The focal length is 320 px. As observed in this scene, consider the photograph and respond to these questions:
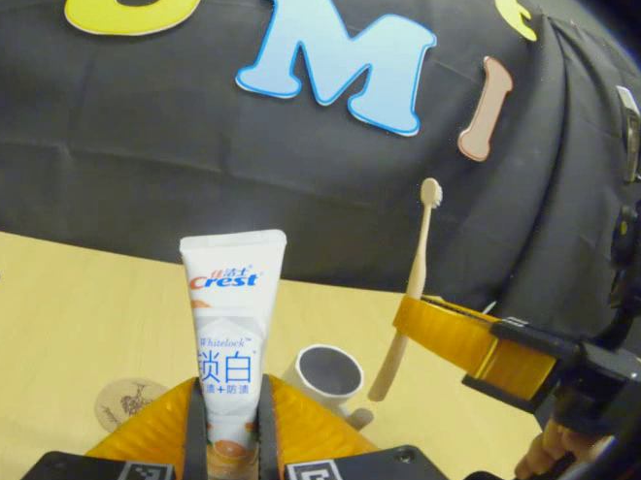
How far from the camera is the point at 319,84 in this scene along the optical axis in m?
0.580

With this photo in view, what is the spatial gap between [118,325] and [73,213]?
0.334 m

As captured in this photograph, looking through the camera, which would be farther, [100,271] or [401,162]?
[401,162]

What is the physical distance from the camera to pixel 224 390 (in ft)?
0.330

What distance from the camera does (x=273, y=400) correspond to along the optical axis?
0.111 m

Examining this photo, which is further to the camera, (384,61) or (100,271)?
(384,61)

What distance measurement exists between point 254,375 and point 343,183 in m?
0.629

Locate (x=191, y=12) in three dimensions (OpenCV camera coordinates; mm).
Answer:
(-202, -526, 424)

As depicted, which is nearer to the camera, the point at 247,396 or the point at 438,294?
the point at 247,396

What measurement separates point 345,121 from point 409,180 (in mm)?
238

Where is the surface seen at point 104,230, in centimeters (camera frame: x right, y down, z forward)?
(-45.1, -2.6, 54.1)

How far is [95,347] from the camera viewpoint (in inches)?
12.46

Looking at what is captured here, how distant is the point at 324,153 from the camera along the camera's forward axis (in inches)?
25.51

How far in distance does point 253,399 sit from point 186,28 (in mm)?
674

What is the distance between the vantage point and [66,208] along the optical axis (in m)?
0.488

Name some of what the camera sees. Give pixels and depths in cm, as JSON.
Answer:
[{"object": "cup", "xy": [325, 374], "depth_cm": 34.3}, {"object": "soft toothpaste", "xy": [232, 326], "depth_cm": 10.1}]

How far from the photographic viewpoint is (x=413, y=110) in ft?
2.229

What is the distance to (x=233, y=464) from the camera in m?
0.098
